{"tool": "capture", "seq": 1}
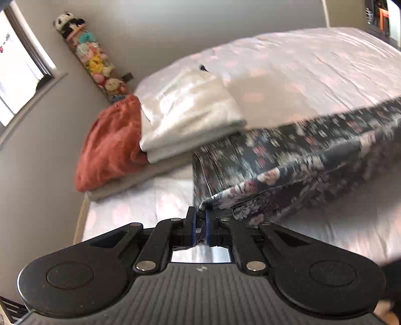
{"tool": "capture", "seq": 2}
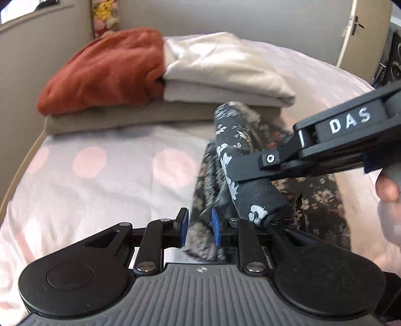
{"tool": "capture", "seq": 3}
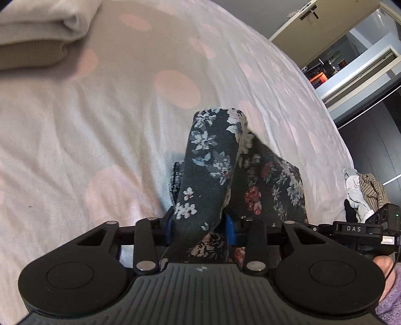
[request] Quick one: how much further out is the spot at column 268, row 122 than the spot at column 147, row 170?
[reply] 0.6 feet
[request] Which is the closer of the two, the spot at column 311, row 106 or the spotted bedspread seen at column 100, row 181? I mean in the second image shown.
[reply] the spotted bedspread seen at column 100, row 181
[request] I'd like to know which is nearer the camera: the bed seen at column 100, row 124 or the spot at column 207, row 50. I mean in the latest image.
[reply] the bed seen at column 100, row 124
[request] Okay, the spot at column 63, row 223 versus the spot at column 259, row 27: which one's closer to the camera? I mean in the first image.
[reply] the spot at column 63, row 223
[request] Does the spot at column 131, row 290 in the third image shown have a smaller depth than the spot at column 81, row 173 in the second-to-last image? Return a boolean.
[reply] true
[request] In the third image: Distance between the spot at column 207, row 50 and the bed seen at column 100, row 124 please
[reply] 0.9 feet
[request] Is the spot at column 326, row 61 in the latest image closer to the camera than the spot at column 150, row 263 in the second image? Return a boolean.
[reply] false
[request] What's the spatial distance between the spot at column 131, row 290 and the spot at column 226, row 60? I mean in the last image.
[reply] 1.3 feet
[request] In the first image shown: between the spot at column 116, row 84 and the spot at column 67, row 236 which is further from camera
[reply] the spot at column 116, row 84
